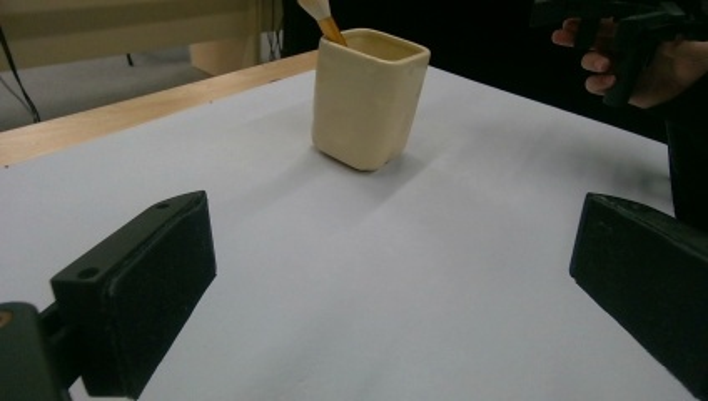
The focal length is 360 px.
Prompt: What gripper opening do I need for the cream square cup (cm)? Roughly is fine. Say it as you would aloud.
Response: ten centimetres

